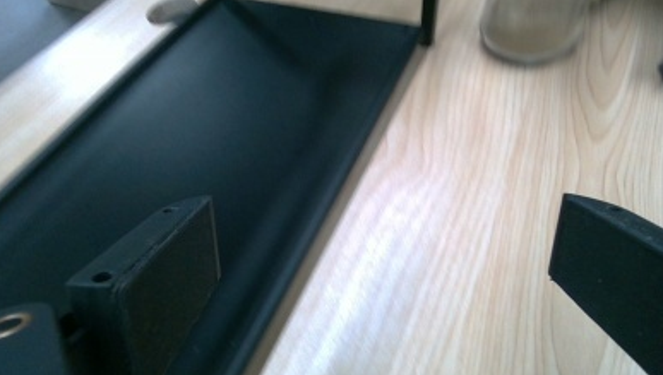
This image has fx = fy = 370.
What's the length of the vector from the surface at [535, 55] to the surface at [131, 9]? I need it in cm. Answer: Roughly 40.4 cm
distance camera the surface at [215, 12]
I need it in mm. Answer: Roughly 384 mm
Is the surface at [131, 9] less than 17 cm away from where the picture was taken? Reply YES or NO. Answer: NO
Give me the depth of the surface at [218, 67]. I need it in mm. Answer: Roughly 336 mm
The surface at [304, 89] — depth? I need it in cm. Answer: Roughly 30.7 cm
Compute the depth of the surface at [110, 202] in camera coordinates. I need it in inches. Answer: Roughly 10.5 in
